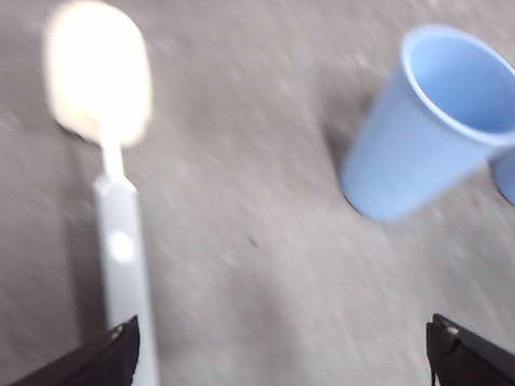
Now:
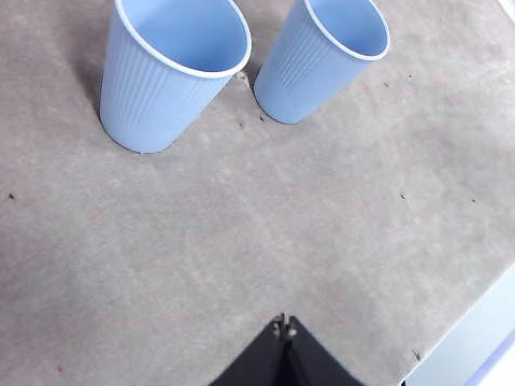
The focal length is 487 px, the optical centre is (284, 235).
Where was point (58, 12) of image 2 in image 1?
[316, 83]
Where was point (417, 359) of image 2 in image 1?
out of view
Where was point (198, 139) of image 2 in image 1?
[431, 213]
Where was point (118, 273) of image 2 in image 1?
[338, 341]
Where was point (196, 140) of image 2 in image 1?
[428, 214]
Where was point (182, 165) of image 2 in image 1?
[413, 238]
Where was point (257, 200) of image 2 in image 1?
[491, 291]
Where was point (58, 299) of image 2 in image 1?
[278, 354]
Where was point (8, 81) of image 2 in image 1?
[266, 137]
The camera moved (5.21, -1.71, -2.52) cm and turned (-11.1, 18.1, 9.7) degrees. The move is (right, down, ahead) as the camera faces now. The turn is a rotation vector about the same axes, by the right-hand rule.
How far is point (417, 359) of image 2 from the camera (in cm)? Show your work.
Match in image 1: out of view, so can't triangulate
Depth ≈ 41.4 cm
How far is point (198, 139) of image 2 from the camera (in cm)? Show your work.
Match in image 1: (431, 213)
Lens distortion: small
Without the rotation = (431, 213) rotated by (11.1, -18.1, -9.7) degrees = (261, 107)
Disparity in x = 261 − 198 = 63 px
Pixels from centre = 261 − 284 = -23 px
Depth = (focal length × move right − pixels from centre × move ahead) ÷ disparity = (487 × 5.21 − (-23) × (-2.52)) ÷ 63 = (2537.27 − 57.96) ÷ 63 = 2479.31 ÷ 63 = 39.4 cm
